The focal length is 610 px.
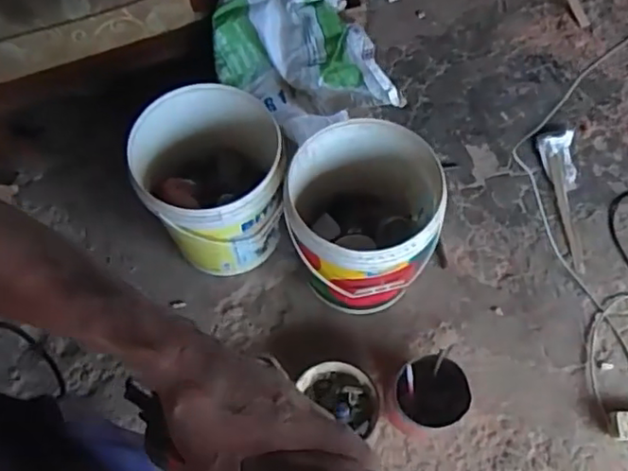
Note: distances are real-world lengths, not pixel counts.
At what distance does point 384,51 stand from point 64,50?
2.879ft

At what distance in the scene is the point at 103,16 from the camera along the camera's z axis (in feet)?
4.255

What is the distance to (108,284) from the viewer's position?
42.3 centimetres

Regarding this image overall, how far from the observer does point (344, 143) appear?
1.279 metres

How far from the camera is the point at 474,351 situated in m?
1.372

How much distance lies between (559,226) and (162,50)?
1.077 metres

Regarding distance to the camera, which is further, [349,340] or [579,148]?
[579,148]

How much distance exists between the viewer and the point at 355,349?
139.4 centimetres

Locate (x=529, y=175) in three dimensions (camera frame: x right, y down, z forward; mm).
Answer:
(551, -154, 1559)

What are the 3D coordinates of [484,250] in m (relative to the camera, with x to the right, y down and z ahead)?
(0.416, 0.036, 1.484)

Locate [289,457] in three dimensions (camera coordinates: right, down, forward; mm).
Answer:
(-16, 149, 410)

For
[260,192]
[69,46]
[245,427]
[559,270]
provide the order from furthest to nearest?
[559,270], [69,46], [260,192], [245,427]

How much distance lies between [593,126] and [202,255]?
1085mm

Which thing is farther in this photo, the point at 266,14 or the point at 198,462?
the point at 266,14

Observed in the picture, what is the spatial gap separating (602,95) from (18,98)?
152.3 centimetres

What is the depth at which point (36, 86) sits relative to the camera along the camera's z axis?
1.508 metres

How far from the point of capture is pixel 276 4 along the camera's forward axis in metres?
1.291

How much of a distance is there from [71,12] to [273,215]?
600 millimetres

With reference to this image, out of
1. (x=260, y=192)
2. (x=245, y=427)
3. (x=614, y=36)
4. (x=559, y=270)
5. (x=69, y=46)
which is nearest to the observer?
(x=245, y=427)

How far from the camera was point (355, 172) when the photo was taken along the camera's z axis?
52.58 inches

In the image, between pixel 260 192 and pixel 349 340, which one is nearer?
pixel 260 192

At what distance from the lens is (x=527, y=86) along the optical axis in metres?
1.705

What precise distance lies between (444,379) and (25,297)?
39.36 inches
